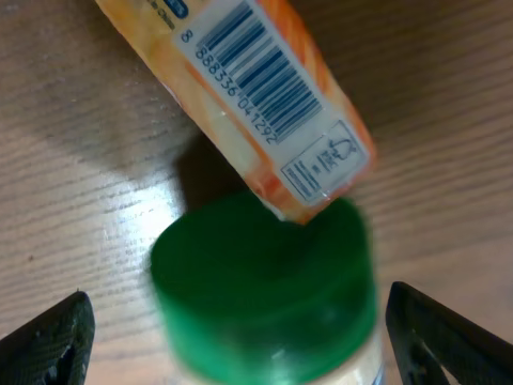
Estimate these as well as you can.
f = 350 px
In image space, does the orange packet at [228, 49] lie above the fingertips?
yes

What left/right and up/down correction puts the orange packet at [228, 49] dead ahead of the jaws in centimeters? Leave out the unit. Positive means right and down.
[-0.1, -6.8]

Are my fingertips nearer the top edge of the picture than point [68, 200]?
no

